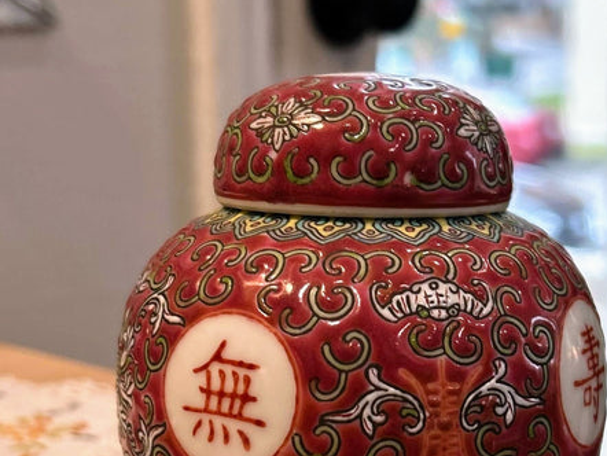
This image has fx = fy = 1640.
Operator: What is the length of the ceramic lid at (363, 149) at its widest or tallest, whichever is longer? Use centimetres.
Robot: 6.5
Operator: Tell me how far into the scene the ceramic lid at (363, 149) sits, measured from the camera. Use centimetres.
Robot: 36.1
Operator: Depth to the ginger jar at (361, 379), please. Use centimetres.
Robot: 34.6
